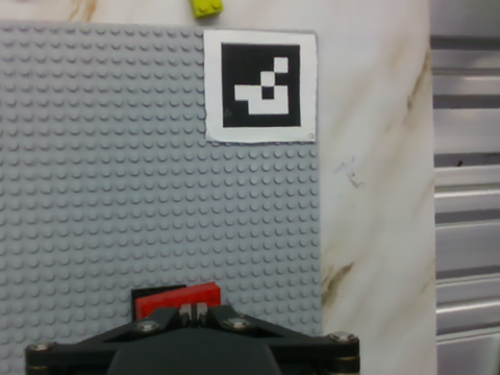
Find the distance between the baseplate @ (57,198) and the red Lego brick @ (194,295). roughly 9.3 centimeters
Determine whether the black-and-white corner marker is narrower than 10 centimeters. yes
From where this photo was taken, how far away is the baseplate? roughly 26.0 centimeters
